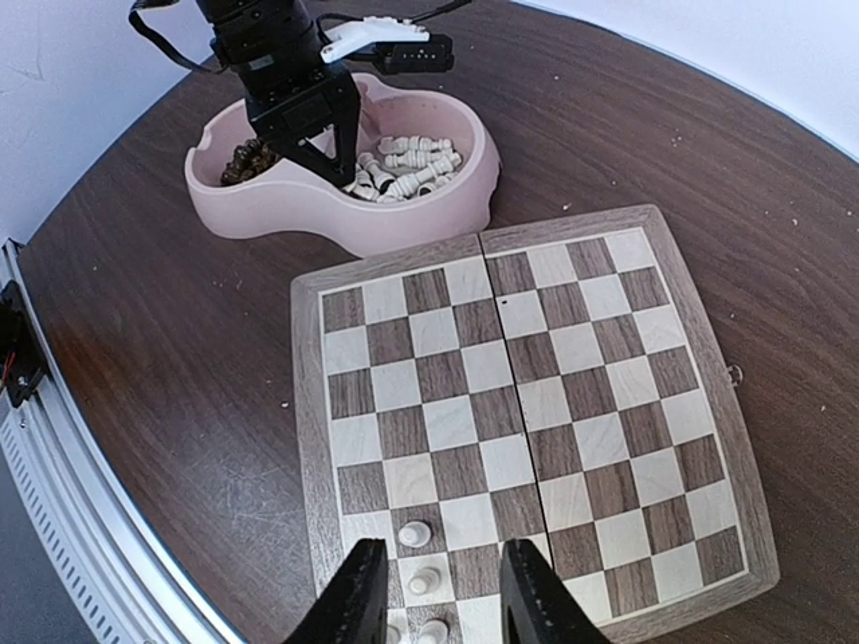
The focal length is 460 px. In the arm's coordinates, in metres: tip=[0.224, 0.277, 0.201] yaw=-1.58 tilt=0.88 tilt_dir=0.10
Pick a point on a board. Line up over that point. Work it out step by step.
Board: pixel (514, 381)
Spot straight below the gripper: (482, 541)
Error right in the picture ≈ 0.024 m
Error up in the picture ≈ 0.095 m
Picture right, in the arm's axes = (cos(yaw), sin(yaw)) = (cos(-1.58), sin(-1.58)) = (-0.009, -1.000)
Picture up, in the arm's axes = (-sin(yaw), cos(yaw)) = (1.000, -0.009)
Move = error right × picture right + error up × picture up = 0.024 × (-0.009, -1.000) + 0.095 × (1.000, -0.009) = (0.095, -0.025) m
Target = tip + move = (0.224, 0.277) + (0.095, -0.025) = (0.319, 0.252) m
Distance to move = √(0.095² + (-0.025)²) = 0.098 m
Already lined up (within 0.02 m)? 0.098 ≥ 0.02, so no
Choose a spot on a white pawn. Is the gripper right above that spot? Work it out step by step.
White pawn: pixel (436, 629)
Spot straight below the gripper: (482, 541)
Error right in the picture ≈ -0.027 m
Error up in the picture ≈ -0.054 m
Picture right, in the arm's axes = (cos(yaw), sin(yaw)) = (cos(-1.58), sin(-1.58)) = (-0.009, -1.000)
Picture up, in the arm's axes = (-sin(yaw), cos(yaw)) = (1.000, -0.009)
Move = error right × picture right + error up × picture up = -0.027 × (-0.009, -1.000) + (-0.054) × (1.000, -0.009) = (-0.054, 0.027) m
Target = tip + move = (0.224, 0.277) + (-0.054, 0.027) = (0.170, 0.304) m
Distance to move = √((-0.054)² + 0.027²) = 0.060 m
Lined up (within 0.02 m)? 0.060 ≥ 0.02, so no
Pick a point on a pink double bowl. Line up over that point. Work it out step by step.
Pink double bowl: pixel (287, 197)
Spot straight below the gripper: (482, 541)
Error right in the picture ≈ -0.143 m
Error up in the picture ≈ 0.254 m
Picture right, in the arm's axes = (cos(yaw), sin(yaw)) = (cos(-1.58), sin(-1.58)) = (-0.009, -1.000)
Picture up, in the arm's axes = (-sin(yaw), cos(yaw)) = (1.000, -0.009)
Move = error right × picture right + error up × picture up = -0.143 × (-0.009, -1.000) + 0.254 × (1.000, -0.009) = (0.255, 0.141) m
Target = tip + move = (0.224, 0.277) + (0.255, 0.141) = (0.479, 0.418) m
Distance to move = √(0.255² + 0.141²) = 0.291 m
Already lined up (within 0.02 m)? 0.291 ≥ 0.02, so no
